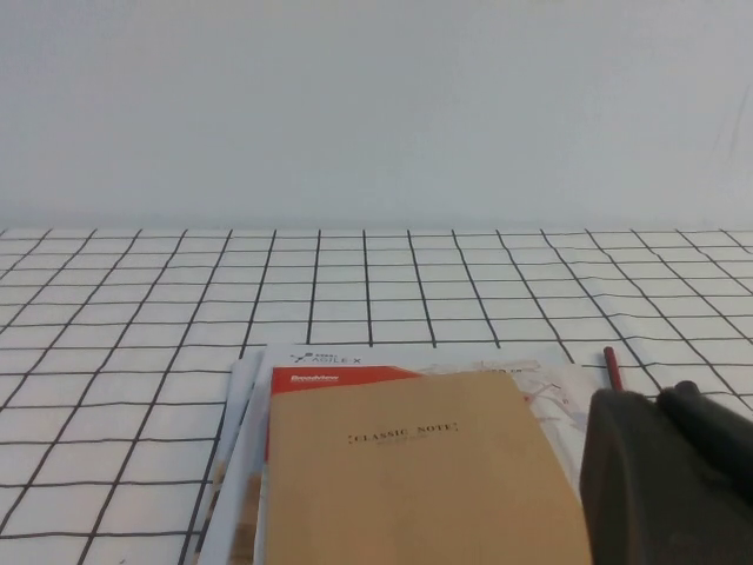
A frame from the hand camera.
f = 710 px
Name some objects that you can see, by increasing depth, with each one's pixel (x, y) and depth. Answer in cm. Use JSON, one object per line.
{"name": "brown notebook", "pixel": [371, 465], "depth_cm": 35.1}
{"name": "red pen", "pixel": [612, 365], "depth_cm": 50.0}

